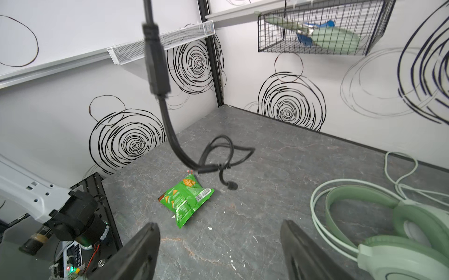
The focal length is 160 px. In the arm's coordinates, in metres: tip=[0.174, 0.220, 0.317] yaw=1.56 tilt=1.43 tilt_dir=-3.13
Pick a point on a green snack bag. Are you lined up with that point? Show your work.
Green snack bag: pixel (187, 198)
Going straight down, the gripper lands: below the picture
Gap right in the picture: about -0.130 m
Gap up in the picture: about 0.221 m
Picture right, in the arm's axes = (cos(yaw), sin(yaw)) = (cos(1.56), sin(1.56)) = (0.011, 1.000)
Picture up, in the arm's axes = (-sin(yaw), cos(yaw)) = (-1.000, 0.011)
Move = gap right * picture right + gap up * picture up = -0.130 * (0.011, 1.000) + 0.221 * (-1.000, 0.011) = (-0.222, -0.128) m
Goal = tip + move = (0.174, 0.220) + (-0.222, -0.128) = (-0.048, 0.092) m
Length of the move = sqrt((-0.222)^2 + (-0.128)^2) = 0.256 m
Lined up (within 0.02 m)? 0.256 >= 0.02, so no
